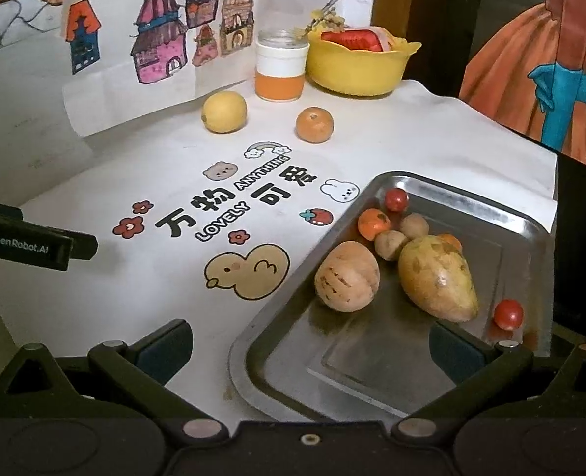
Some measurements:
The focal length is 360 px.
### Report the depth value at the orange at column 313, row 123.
43.8 centimetres

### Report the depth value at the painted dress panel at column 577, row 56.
58.0 centimetres

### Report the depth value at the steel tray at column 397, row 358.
23.8 centimetres

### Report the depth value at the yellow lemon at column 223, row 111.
43.8 centimetres

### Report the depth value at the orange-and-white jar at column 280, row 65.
51.0 centimetres

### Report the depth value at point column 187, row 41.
40.9 centimetres

